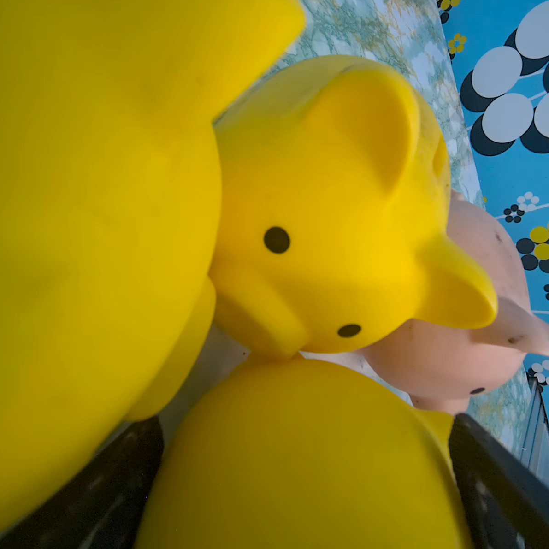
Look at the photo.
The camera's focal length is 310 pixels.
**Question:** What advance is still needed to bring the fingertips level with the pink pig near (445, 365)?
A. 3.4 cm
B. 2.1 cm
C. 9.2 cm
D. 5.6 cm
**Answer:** D. 5.6 cm

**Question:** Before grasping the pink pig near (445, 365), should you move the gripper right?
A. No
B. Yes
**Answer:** B. Yes

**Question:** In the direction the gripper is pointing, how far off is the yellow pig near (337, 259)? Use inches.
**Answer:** 0.6 in

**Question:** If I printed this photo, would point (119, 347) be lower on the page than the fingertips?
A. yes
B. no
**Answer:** B. no

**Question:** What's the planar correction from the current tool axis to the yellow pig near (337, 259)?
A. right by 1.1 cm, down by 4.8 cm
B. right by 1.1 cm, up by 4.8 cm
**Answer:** B. right by 1.1 cm, up by 4.8 cm

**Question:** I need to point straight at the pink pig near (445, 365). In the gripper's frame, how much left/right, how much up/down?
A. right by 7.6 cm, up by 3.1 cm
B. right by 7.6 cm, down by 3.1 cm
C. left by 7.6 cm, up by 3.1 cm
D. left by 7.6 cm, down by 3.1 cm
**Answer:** B. right by 7.6 cm, down by 3.1 cm

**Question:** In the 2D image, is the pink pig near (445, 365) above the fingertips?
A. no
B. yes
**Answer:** B. yes

